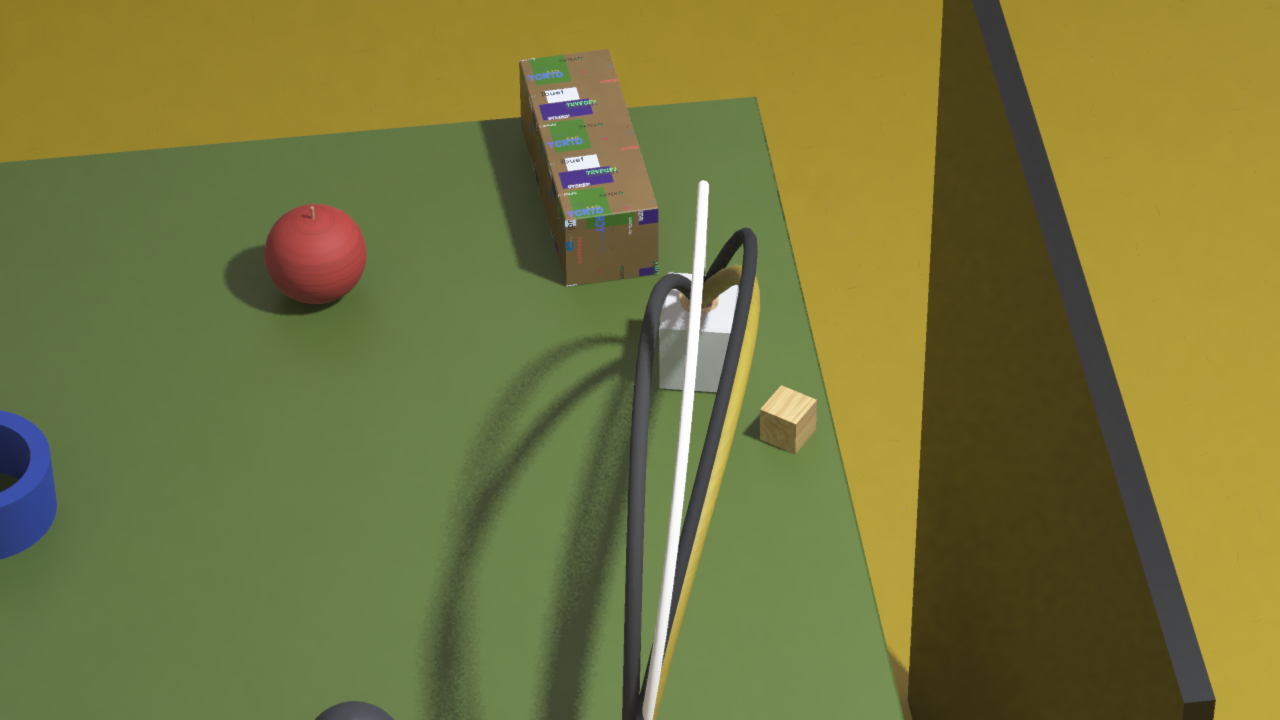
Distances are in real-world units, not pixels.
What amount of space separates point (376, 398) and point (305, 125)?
4.514 ft

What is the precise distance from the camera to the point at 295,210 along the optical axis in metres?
3.190

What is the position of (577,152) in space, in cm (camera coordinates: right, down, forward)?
(-4.6, -15.2, 323.6)

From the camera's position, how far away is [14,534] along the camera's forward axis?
118.55 inches

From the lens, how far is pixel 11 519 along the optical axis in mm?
3001

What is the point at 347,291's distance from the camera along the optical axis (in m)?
3.194

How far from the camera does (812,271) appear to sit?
14.134 feet

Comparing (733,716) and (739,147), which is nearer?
(733,716)

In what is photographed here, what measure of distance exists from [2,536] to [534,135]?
537 millimetres

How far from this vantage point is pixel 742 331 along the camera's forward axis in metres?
2.875

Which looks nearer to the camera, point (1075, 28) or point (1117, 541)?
point (1117, 541)

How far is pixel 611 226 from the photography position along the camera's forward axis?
3.193 meters

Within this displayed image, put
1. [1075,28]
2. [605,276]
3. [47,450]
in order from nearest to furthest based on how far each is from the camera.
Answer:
[47,450]
[605,276]
[1075,28]

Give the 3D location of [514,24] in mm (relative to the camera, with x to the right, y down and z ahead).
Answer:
(-131, -350, 4598)

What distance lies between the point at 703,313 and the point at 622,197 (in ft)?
0.445

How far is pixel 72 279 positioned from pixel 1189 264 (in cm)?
144.0

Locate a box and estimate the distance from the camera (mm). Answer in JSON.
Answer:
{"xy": [589, 167], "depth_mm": 3223}

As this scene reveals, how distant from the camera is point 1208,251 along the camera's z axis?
170.33 inches
